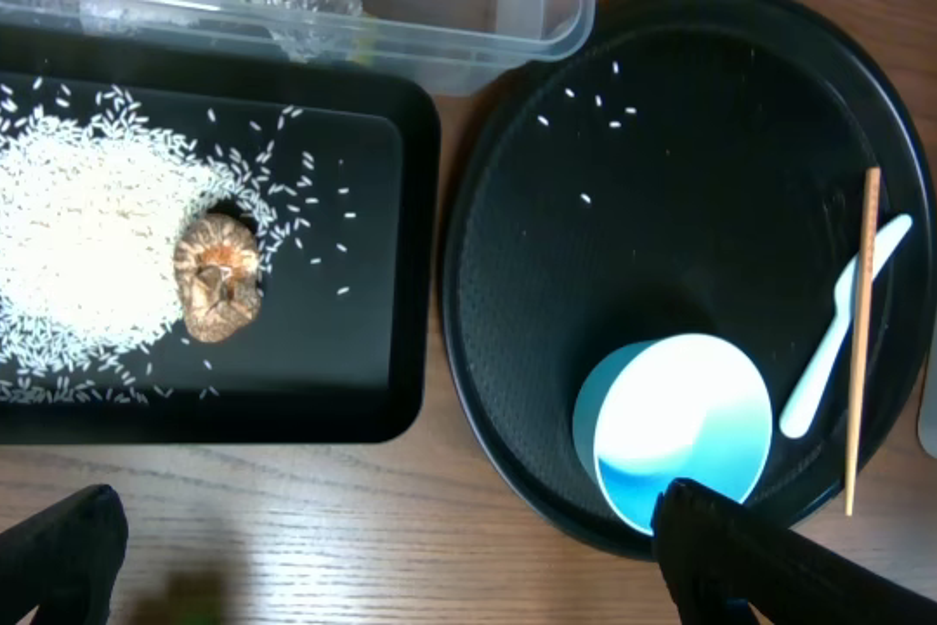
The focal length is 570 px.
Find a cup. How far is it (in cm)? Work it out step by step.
Pixel: (674, 410)
Edge pixels: (580, 461), (768, 394)
Size in the image = √((768 − 580)² + (461 − 394)²) = 200 px
Actual size ≈ 11.8 cm
Distance from the camera = focal length × actual size / size in the image = 570 × 11.8 / 200 = 33.6 cm
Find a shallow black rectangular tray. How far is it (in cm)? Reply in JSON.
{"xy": [320, 375], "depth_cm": 32.3}
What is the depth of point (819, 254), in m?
0.386
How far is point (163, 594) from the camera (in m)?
0.316
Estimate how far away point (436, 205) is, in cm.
30.6
